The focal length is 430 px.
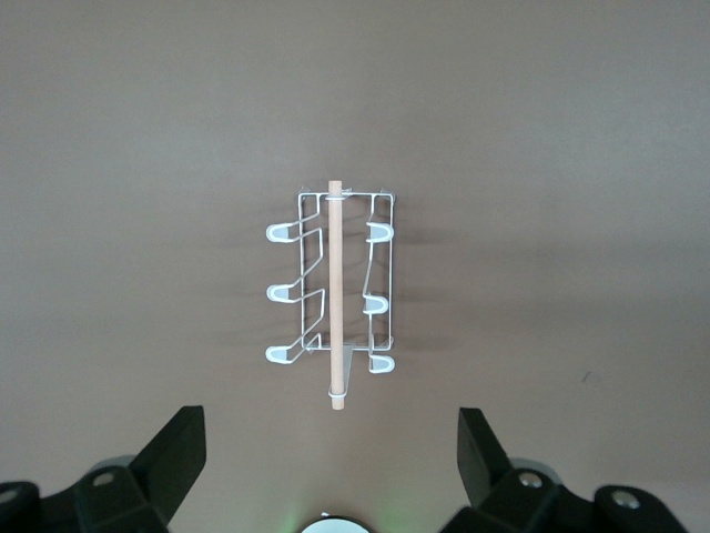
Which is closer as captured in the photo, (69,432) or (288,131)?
(288,131)

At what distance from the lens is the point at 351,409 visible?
2.194 feet

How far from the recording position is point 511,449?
26.37 inches

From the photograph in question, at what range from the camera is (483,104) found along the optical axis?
1.899 feet

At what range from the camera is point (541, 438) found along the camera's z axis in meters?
0.664

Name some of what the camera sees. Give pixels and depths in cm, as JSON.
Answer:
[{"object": "wooden rod", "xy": [333, 294], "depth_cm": 45.2}]

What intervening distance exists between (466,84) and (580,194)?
0.720 ft

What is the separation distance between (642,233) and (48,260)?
0.873 m

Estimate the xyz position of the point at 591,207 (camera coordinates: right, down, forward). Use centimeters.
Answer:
(32.6, -9.0, 59.7)

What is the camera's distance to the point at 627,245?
0.605 meters

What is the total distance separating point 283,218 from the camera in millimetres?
619

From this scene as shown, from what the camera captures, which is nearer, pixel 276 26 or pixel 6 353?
pixel 276 26

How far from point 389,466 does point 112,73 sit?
0.712 metres

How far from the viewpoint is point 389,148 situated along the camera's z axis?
1.950ft

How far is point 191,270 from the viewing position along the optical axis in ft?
2.097

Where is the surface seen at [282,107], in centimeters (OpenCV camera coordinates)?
(-10.5, -22.6, 59.1)

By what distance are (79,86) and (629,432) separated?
0.957 m

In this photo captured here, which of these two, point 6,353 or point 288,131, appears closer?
point 288,131
